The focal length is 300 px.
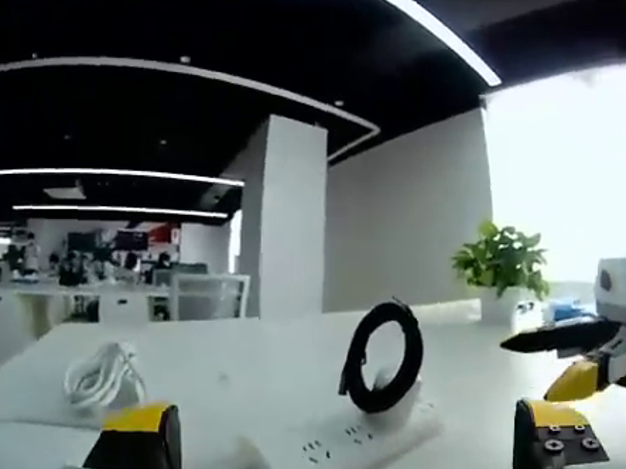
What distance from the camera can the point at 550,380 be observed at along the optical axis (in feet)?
1.02

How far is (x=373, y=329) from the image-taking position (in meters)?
0.28

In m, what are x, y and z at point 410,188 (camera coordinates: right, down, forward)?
(1.008, -0.496, 3.000)

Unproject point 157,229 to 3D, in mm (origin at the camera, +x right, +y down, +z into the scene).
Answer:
(-2794, -155, 4876)

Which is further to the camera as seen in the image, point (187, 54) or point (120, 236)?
point (120, 236)

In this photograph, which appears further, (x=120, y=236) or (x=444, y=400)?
(x=120, y=236)

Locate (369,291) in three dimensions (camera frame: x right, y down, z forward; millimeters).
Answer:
(642, 648, 3322)

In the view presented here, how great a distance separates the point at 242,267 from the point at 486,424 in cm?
313.2

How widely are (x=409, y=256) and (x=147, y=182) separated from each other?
458.8cm

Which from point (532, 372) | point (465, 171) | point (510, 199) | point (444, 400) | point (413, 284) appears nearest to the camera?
point (444, 400)

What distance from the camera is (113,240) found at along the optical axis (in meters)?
4.31

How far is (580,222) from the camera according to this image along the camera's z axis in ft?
5.10

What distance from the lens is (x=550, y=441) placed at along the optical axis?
0.05m

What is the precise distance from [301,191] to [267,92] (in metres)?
1.11

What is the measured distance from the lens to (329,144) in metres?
3.85

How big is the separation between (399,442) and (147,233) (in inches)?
210.94

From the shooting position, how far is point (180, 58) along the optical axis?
2113 millimetres

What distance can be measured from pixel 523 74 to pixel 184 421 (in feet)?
10.35

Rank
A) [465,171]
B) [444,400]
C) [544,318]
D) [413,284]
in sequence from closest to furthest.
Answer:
[444,400] → [544,318] → [465,171] → [413,284]

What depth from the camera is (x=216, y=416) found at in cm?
28.2

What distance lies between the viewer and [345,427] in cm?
21.8

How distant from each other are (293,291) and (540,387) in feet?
8.96

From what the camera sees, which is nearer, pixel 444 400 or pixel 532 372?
pixel 444 400
